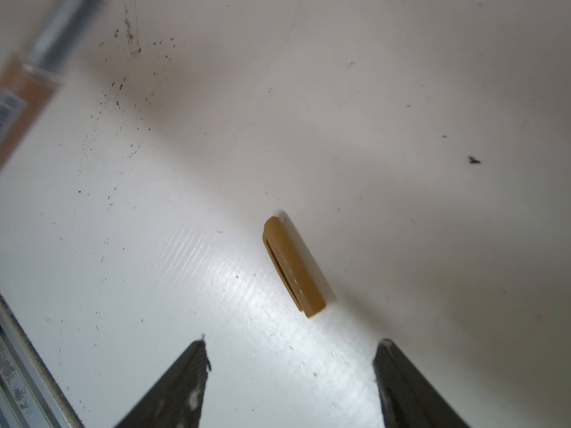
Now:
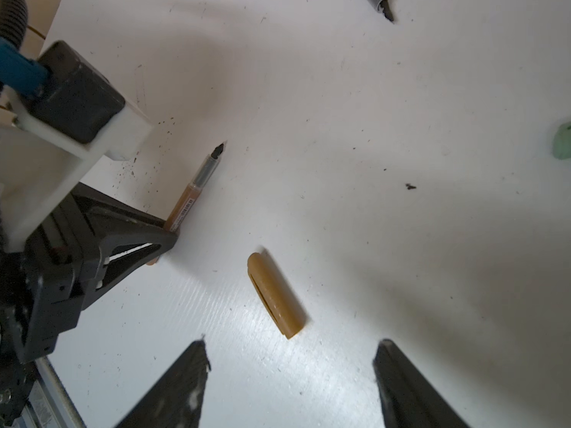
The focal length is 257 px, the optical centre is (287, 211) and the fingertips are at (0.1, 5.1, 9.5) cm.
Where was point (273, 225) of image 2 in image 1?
[296, 186]
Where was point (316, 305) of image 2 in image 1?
[342, 283]
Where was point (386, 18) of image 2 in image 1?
out of view
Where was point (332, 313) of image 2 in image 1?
[361, 294]
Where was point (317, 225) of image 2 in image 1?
[352, 193]
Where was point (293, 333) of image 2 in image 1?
[313, 312]
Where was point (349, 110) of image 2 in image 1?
[406, 59]
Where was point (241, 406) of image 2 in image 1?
[243, 380]
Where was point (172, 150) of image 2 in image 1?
[170, 80]
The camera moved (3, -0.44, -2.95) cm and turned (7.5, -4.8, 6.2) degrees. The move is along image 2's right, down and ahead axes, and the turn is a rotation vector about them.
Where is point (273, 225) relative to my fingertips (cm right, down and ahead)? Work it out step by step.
Same point in image 1: (296, 186)
Lens distortion: small
Corrected for the turn = (296, 186) rotated by (-7.5, 4.8, -6.2) degrees = (317, 218)
Shift in x = 317 - 273 = 44 px
Pixels from centre = 317 - 287 = 30 px
Depth = (focal length * move right - pixels from centre * move ahead) / shift = (257 * 3 - 30 * (-2.95)) / 44 = (771 - (-88.5)) / 44 = 859.5 / 44 = 19.5 cm
Right of the camera = (x - centre x) * depth / focal length = (273 - 287) * 19.5 / 257 = -1.1 cm
Down from the camera = (y - centre y) * depth / focal length = (225 - 211) * 19.5 / 257 = 1.1 cm
From the fingertips = (right, down, depth) - fingertips = (-1.1, 1.1, 19.5) - (0.1, 5.1, 9.5) = (-1.2, -4.0, 10.0) cm
Between the fingers? no
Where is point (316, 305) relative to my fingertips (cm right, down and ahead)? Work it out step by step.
Same point in image 1: (342, 283)
Lens distortion: small
Corrected for the turn = (342, 283) rotated by (-7.5, 4.8, -6.2) degrees = (378, 315)
Shift in x = 378 - 316 = 62 px
Pixels from centre = 378 - 287 = 91 px
Depth = (focal length * move right - pixels from centre * move ahead) / shift = (257 * 3 - 91 * (-2.95)) / 62 = (771 - (-268.45)) / 62 = 1039.45 / 62 = 16.8 cm
Right of the camera ≈ 1.9 cm
Down from the camera ≈ 5.8 cm
From the fingertips = (right, down, depth) - fingertips = (1.9, 5.8, 16.8) - (0.1, 5.1, 9.5) = (1.8, 0.7, 7.3) cm
Between the fingers? no
